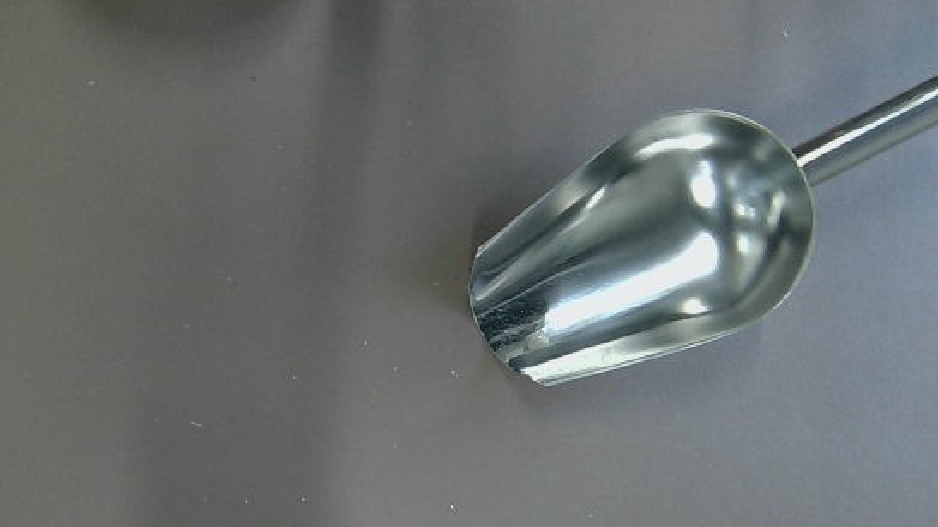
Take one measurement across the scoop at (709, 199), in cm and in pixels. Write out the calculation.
Physical size ≈ 9.6 cm
Opposite edges: (667, 115), (766, 313)
Size in pixels = √((766 - 667)² + (313 - 115)²) = 221 px
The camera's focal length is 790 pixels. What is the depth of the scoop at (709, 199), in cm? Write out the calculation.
Depth = focal length · physical size / size in pixels = 790 · 9.6 / 221 = 34.3 cm
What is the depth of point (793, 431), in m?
0.372
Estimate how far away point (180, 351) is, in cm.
37.8
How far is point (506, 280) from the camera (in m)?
0.362
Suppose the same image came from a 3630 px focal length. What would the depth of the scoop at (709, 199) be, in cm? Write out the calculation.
Depth = focal length · physical size / size in pixels = 3630 · 9.6 / 221 = 157.7 cm
